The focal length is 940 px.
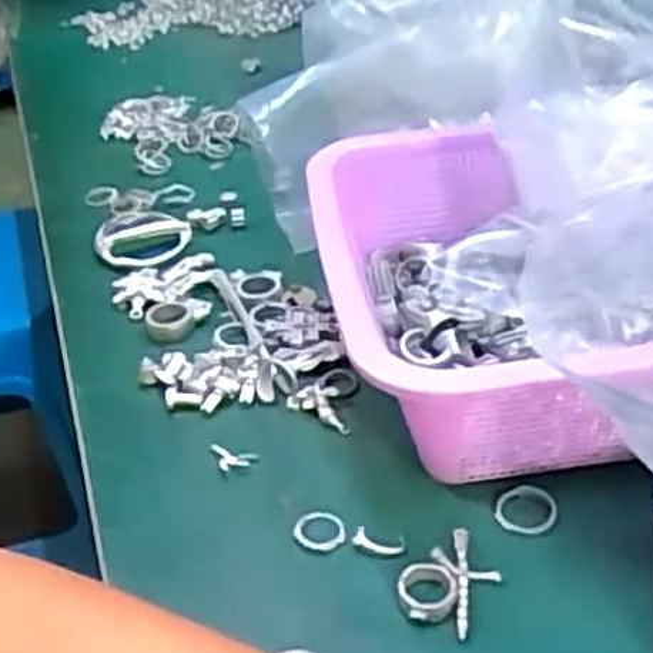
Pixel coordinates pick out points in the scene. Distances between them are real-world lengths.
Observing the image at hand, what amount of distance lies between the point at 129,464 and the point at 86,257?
0.187m

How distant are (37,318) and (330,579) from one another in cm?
68.9

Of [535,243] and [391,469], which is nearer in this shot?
[391,469]

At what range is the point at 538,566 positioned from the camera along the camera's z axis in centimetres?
36.3

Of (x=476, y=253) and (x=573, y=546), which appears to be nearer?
(x=573, y=546)

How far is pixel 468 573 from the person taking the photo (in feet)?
1.165

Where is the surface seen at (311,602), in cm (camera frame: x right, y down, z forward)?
(-0.6, 10.4, 35.9)

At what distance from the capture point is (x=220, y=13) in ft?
3.006

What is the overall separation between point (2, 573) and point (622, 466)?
0.804 feet

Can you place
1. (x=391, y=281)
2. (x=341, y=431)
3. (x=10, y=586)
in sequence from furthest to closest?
1. (x=391, y=281)
2. (x=341, y=431)
3. (x=10, y=586)

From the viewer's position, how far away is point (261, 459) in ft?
1.378

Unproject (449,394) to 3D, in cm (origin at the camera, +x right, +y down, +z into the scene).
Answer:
(4.3, 2.3, 32.6)

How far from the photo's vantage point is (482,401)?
33.4cm

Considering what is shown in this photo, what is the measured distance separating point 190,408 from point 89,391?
5.9 centimetres

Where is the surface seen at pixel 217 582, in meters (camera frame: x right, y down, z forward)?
(-0.043, 0.100, 0.371)

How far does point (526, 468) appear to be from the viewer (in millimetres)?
391

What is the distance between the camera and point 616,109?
0.383 meters

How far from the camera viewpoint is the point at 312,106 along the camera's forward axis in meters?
0.593

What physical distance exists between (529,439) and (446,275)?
11.7 centimetres

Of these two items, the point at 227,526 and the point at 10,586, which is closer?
the point at 10,586

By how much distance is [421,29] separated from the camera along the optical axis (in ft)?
1.849

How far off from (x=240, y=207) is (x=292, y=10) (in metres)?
0.396

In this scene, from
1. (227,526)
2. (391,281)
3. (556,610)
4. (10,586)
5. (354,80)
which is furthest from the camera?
(354,80)
